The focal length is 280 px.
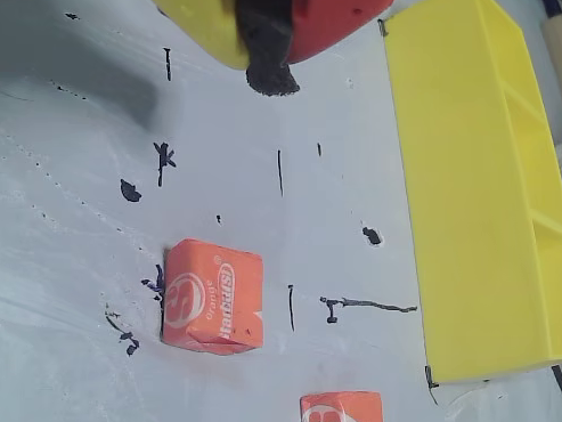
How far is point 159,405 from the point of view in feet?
0.465

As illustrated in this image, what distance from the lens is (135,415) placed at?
0.136 metres

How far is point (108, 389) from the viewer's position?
133 mm

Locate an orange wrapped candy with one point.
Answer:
[213,297]

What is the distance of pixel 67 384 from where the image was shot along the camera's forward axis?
12.6 cm

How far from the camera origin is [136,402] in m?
0.137
